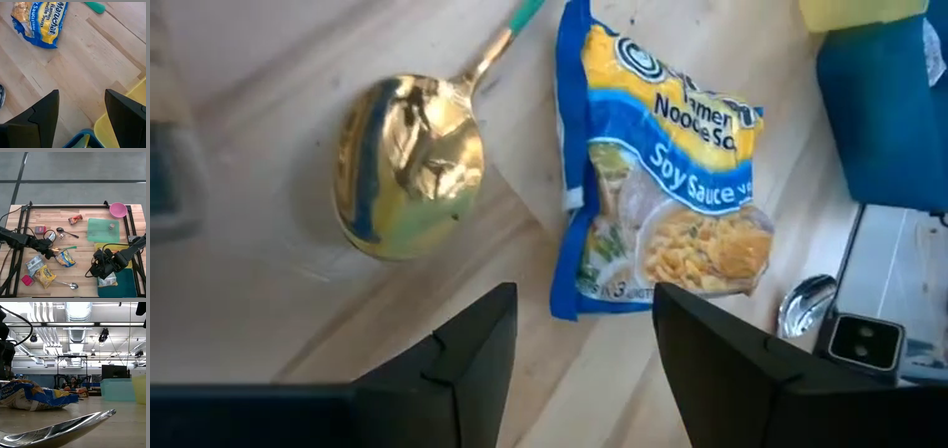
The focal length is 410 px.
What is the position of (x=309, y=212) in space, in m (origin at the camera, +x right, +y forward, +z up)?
(-0.065, 0.107, 0.004)

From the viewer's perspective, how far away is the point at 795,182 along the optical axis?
309 millimetres

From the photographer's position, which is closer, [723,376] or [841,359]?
[723,376]

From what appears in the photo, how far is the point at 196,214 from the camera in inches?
3.65

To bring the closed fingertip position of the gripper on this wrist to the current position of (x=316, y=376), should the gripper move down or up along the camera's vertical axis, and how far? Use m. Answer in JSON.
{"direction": "down", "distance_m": 0.022}

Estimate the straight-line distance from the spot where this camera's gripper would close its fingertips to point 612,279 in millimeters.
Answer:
24

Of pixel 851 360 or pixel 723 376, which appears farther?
pixel 851 360

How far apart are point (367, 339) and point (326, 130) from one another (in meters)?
0.060

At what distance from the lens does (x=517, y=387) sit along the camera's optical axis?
0.151m

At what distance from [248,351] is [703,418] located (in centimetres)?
10.8

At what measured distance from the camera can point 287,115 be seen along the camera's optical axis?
0.339 feet

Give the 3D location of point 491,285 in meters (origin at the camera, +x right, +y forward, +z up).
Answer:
(-0.021, 0.143, -0.020)

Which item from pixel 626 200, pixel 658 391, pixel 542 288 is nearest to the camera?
pixel 626 200

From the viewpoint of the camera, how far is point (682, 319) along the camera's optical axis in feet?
0.288

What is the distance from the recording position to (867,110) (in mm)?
327

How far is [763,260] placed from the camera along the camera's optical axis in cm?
16.7

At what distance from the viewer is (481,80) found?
138 mm

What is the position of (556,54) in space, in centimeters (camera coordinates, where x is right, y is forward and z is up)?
(0.1, 14.9, 6.5)

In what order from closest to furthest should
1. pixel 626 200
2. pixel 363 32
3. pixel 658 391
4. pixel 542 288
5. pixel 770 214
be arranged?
pixel 363 32
pixel 626 200
pixel 542 288
pixel 658 391
pixel 770 214

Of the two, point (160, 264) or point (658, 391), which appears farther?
point (658, 391)

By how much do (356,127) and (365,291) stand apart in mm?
47

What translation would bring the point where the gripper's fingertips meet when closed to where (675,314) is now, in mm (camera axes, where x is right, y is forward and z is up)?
(18, -18, -1)

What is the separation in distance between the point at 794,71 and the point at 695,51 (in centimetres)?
13.6

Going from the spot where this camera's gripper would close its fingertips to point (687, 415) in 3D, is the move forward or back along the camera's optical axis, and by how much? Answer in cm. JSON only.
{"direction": "back", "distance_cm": 2.2}

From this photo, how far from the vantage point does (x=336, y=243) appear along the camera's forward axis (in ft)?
0.366

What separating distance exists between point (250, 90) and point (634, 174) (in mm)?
111
